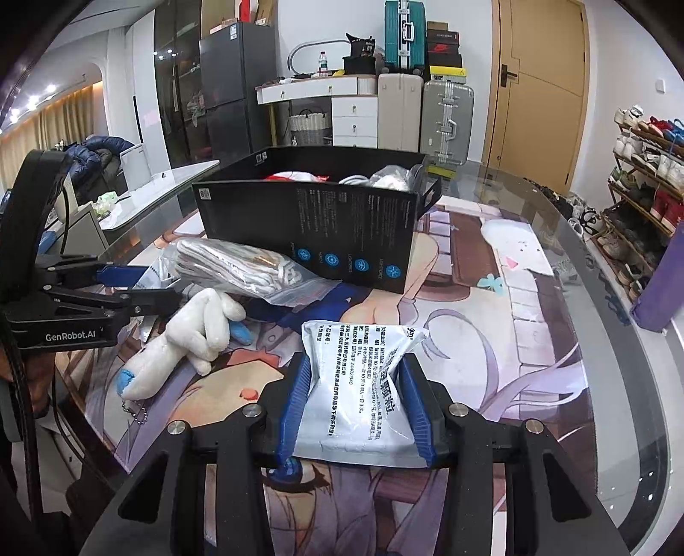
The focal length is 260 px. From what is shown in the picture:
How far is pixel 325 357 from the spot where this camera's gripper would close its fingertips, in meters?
0.018

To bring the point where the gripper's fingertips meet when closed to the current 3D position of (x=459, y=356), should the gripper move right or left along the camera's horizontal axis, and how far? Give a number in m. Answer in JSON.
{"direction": "right", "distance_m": 0.061}

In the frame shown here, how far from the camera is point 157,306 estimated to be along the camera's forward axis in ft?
0.485

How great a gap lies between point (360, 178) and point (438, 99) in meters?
1.683

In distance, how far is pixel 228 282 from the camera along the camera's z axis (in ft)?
0.453

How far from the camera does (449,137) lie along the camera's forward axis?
145.6 cm

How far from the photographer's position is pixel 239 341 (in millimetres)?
150

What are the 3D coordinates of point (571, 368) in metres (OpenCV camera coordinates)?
(0.148, 0.050, 0.128)

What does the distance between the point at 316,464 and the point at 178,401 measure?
0.087 meters

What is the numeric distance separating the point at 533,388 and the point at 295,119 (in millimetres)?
2262

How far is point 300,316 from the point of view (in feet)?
0.546

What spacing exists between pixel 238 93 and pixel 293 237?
7.511ft

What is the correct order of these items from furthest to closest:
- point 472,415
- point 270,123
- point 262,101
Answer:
point 270,123 → point 262,101 → point 472,415

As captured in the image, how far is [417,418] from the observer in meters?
0.084

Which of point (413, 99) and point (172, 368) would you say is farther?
point (413, 99)

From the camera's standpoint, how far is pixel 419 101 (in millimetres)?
1367

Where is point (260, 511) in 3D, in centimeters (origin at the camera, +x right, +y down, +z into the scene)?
(-2.1, 4.9, 4.1)

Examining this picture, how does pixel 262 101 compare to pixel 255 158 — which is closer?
pixel 255 158

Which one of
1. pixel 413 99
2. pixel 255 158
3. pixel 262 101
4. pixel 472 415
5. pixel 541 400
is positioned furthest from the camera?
pixel 262 101

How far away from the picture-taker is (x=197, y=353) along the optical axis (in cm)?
12.4

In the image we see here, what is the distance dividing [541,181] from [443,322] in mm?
2575

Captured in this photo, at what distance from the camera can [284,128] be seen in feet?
6.423

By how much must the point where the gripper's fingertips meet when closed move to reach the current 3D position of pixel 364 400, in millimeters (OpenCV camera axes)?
(3, 9, -21)

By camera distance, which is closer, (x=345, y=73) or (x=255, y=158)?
(x=255, y=158)

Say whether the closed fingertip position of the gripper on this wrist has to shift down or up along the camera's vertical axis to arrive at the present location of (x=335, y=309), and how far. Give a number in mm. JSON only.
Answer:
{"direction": "up", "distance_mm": 28}

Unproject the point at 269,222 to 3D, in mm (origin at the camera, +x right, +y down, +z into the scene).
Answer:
(-60, -52, 173)

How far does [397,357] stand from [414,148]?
1902mm
